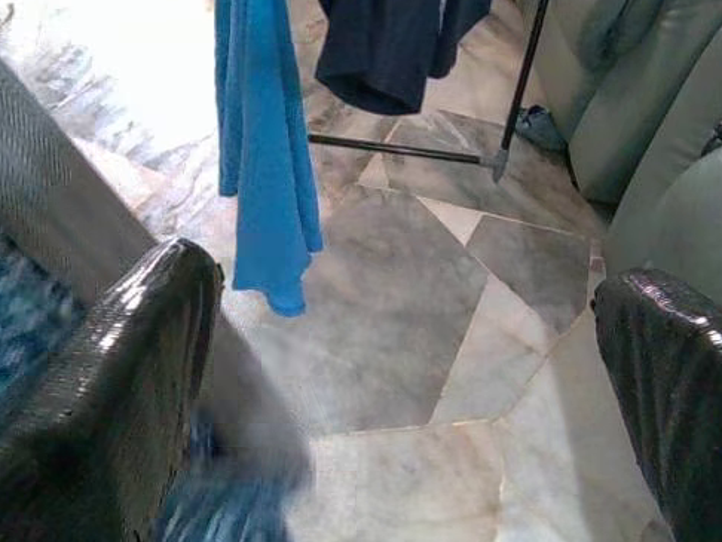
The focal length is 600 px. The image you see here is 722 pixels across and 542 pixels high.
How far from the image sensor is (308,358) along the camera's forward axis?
0.913m

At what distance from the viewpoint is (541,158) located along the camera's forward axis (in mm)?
1245

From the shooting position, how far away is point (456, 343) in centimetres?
96.3

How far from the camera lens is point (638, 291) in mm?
89

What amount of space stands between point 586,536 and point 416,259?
19.41 inches

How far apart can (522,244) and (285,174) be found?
59.5 cm

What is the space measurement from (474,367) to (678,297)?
88.1 centimetres

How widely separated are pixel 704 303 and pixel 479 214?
1.074 metres

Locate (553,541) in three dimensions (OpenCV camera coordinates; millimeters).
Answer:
(252, 354, 801)

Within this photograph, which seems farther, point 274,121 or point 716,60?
point 716,60

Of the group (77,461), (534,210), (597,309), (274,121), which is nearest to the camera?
(77,461)

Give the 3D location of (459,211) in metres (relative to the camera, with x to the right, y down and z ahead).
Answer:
(0.187, -0.112, 1.138)

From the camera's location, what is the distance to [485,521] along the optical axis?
806 millimetres

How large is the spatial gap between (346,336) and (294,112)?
43.1cm

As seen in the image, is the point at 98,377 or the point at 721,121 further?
the point at 721,121

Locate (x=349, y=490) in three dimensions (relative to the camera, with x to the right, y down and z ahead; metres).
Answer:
(-0.014, 0.290, 0.804)

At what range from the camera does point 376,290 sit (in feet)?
3.315

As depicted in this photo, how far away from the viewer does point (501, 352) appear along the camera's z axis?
37.96 inches

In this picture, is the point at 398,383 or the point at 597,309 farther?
the point at 398,383

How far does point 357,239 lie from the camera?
1.074 meters

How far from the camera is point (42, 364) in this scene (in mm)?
66

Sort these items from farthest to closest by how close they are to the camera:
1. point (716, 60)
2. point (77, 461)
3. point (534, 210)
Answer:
point (534, 210) → point (716, 60) → point (77, 461)

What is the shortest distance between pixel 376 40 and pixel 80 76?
948 mm
